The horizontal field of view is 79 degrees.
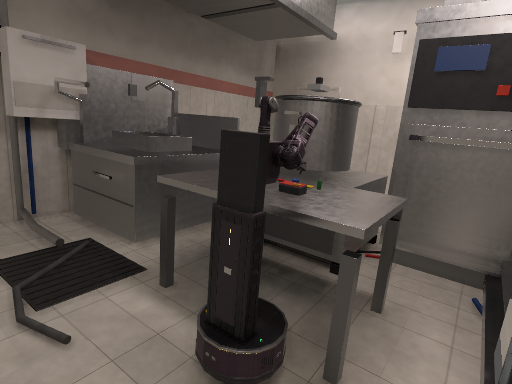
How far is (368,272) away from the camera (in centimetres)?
307.1

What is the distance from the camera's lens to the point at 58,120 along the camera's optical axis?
3722 mm

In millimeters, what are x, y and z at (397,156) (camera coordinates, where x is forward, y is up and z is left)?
(3142, 356, -1421)

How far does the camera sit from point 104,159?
331.5 cm

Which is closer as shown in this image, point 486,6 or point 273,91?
point 486,6

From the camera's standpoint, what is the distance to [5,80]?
321.2 centimetres

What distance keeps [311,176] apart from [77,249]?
2364 mm

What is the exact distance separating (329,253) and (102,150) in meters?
2.536

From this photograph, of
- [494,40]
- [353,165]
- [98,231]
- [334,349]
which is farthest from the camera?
[353,165]

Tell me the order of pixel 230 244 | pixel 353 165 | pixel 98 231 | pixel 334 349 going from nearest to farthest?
pixel 230 244
pixel 334 349
pixel 98 231
pixel 353 165

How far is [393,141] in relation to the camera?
583.4cm

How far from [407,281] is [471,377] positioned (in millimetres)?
1164

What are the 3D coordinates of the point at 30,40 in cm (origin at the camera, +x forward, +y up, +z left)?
(319.5, 154.7, 230.2)

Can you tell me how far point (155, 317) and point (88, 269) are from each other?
92.7 centimetres

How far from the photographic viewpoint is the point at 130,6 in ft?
13.868

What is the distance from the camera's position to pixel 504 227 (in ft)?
8.740

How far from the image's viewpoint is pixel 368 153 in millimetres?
6131

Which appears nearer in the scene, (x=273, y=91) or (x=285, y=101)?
(x=285, y=101)

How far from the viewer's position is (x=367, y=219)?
5.346 feet

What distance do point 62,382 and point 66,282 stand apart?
1029mm

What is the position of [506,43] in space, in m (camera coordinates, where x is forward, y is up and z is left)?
(2.501, 1.187, -2.002)

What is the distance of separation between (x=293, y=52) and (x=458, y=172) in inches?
197.19

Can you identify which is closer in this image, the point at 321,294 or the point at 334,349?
the point at 334,349
